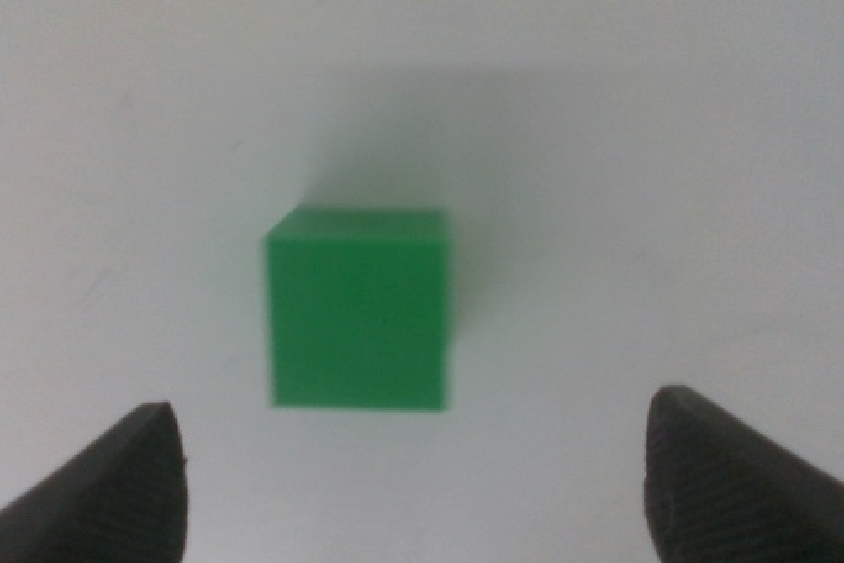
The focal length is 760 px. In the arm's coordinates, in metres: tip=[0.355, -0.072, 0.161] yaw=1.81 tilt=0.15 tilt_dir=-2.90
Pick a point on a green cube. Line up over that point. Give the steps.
Green cube: at (360, 310)
Spot straight below the gripper: (412, 310)
Error right in the image ≈ -0.014 m
Error up in the image ≈ 0.001 m
Image right, in the arm's axes = (cos(yaw), sin(yaw)) = (cos(1.81), sin(1.81)) = (-0.237, 0.972)
Image up, in the arm's axes = (-sin(yaw), cos(yaw)) = (-0.972, -0.237)
Move = error right × image right + error up × image up = -0.014 × (-0.237, 0.972) + 0.001 × (-0.972, -0.237) = (0.002, -0.014) m
New position = tip + move = (0.355, -0.072) + (0.002, -0.014) = (0.357, -0.086) m
Length of the move = √(0.002² + (-0.014)²) = 0.014 m
Lined up before the move (within 0.02 m)? 0.014 < 0.02, so yes
